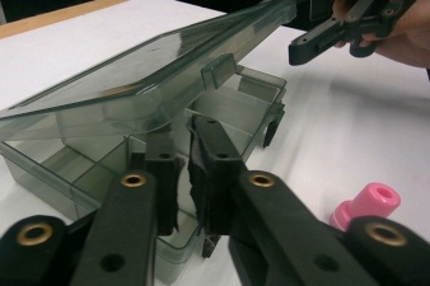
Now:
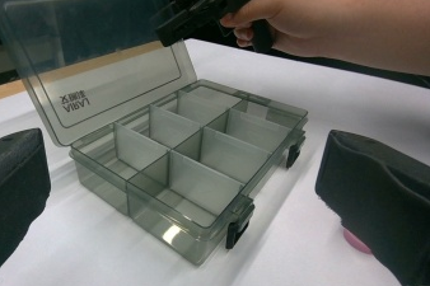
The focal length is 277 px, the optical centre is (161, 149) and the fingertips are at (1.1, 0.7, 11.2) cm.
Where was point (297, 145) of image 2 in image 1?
[276, 121]
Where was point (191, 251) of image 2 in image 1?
[163, 272]
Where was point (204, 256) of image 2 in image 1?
[176, 274]
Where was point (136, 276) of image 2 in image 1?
out of view
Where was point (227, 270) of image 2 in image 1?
[205, 283]
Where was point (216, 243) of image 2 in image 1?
[190, 255]
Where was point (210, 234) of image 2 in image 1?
[183, 255]
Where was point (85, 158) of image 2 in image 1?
[15, 153]
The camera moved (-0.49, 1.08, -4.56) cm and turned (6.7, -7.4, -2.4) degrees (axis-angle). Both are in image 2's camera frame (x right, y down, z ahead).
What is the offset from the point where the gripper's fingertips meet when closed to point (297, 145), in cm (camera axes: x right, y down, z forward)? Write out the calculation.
Same point in image 1: (276, 121)
Lens distortion: small
Corrected for the turn = (276, 121) rotated by (-6.7, 7.4, 2.4) degrees = (320, 159)
Parallax in x = 320 - 297 = 23 px
Pixels from centre = 320 - 161 = 159 px
Depth = (focal length * move right - pixels from centre * move ahead) / parallax = (277 * (-0.49) - 159 * (-4.56)) / 23 = (-135.73 - (-725.04)) / 23 = 589.31 / 23 = 25.6 cm
Right of the camera = (x - centre x) * depth / focal length = (297 - 161) * 25.6 / 277 = 12.6 cm
Down from the camera = (y - centre y) * depth / focal length = (145 - 149) * 25.6 / 277 = -0.4 cm
From the fingertips = (right, down, depth) - fingertips = (12.6, -0.4, 25.6) - (1.1, 0.7, 11.2) = (11.5, -1.1, 14.4) cm
Between the fingers? no
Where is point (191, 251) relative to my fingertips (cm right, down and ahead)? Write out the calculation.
Same point in image 1: (163, 272)
Lens distortion: small
Corrected for the turn = (163, 272) rotated by (-6.7, 7.4, 2.4) degrees = (194, 315)
Parallax in y = 315 - 251 = 64 px
Pixels from centre = 315 - 149 = 166 px
Depth = (focal length * move down - pixels from centre * move ahead) / parallax = (277 * 1.08 - 166 * (-4.56)) / 64 = (299.16 - (-756.96)) / 64 = 1056.12 / 64 = 16.5 cm
Right of the camera = (x - centre x) * depth / focal length = (191 - 161) * 16.5 / 277 = 1.8 cm
Down from the camera = (y - centre y) * depth / focal length = (251 - 149) * 16.5 / 277 = 6.1 cm
From the fingertips = (right, down, depth) - fingertips = (1.8, 6.1, 16.5) - (1.1, 0.7, 11.2) = (0.7, 5.4, 5.3) cm
Between the fingers? no
